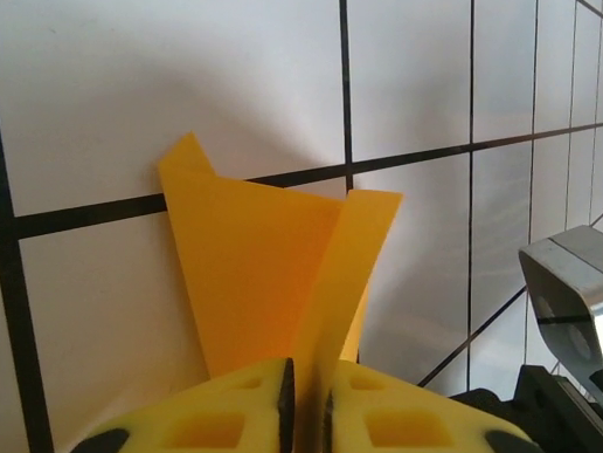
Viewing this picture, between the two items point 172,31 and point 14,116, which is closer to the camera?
point 14,116

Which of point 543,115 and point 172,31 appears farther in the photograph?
point 543,115

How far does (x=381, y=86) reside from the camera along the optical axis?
0.159 m

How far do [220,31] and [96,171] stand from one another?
4.5cm

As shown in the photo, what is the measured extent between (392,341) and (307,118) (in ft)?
0.317

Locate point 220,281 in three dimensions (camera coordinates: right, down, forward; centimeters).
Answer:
(-1.9, 1.3, 11.2)

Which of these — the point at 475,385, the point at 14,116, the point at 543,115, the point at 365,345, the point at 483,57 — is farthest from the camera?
the point at 543,115

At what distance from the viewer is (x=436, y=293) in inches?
8.21

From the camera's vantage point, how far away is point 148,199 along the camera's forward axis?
0.323 feet

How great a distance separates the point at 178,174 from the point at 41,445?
5.8 cm

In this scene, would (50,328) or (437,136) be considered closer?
(50,328)

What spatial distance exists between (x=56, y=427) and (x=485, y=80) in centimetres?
22.6

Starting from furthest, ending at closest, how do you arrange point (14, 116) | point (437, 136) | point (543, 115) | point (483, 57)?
point (543, 115), point (483, 57), point (437, 136), point (14, 116)

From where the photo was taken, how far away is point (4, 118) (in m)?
0.077

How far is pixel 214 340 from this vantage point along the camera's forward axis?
0.372 ft

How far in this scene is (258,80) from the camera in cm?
11.8

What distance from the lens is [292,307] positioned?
0.126 metres

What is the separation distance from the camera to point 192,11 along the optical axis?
3.97 inches

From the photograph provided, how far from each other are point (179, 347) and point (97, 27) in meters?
0.070

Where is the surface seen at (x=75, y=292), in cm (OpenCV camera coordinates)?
(-4.3, 1.3, 8.9)

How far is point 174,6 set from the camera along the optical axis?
98 millimetres

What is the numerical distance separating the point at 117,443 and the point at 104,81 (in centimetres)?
6.4

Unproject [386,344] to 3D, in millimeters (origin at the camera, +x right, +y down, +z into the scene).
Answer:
(33, 45, 180)
